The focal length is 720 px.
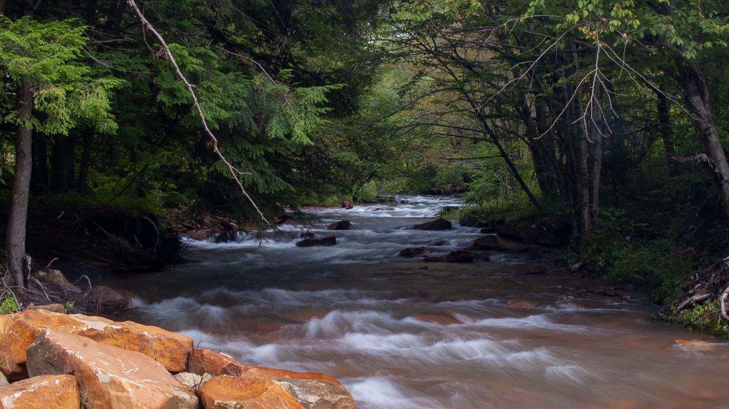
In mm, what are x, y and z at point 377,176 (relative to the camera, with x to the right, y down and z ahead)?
(266, -561, 14698)

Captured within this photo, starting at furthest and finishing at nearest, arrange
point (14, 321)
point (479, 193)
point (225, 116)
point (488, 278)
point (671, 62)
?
point (479, 193), point (488, 278), point (671, 62), point (225, 116), point (14, 321)

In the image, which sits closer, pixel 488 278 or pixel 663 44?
pixel 663 44

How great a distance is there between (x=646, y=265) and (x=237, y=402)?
360 inches

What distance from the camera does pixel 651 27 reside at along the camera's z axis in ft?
31.6

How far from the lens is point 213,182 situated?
11894mm

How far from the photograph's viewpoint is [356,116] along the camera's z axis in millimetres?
14902

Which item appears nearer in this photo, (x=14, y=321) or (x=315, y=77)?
(x=14, y=321)

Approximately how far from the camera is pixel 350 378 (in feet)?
25.5

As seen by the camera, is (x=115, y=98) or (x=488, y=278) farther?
(x=488, y=278)

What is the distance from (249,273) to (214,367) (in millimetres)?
8345

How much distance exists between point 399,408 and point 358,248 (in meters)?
12.3

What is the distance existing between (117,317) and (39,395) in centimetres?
555

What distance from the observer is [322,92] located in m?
9.90

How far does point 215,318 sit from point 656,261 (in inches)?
302

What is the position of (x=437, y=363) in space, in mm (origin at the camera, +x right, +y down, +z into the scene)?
(866, 1899, 8466)

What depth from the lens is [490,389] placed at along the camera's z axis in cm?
739

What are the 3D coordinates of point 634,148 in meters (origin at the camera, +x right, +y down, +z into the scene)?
(6.47, -1.34, 17.16)

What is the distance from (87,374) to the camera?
5.63 metres

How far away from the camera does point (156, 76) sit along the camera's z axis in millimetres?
9584

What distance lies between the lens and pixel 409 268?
16.0 meters

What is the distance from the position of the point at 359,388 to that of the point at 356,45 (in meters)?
7.66

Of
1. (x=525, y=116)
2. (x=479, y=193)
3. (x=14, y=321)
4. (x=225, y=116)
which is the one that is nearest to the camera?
(x=14, y=321)
